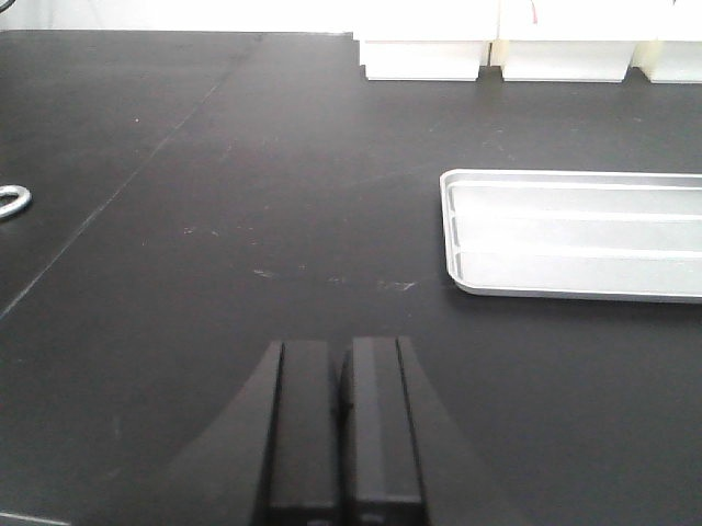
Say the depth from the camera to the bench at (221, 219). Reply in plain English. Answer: About 41.1 centimeters from the camera.
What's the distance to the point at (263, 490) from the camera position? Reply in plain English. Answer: The camera is 7.2 centimeters from the point at (263, 490).
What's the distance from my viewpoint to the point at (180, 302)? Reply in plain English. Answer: About 33.5 centimeters.
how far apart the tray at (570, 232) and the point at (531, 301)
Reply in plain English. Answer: Best guess: 8.1 centimeters.
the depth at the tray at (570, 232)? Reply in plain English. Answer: Depth: 37.6 centimeters.
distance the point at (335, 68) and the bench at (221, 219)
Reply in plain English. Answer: Close to 37.3 centimeters.
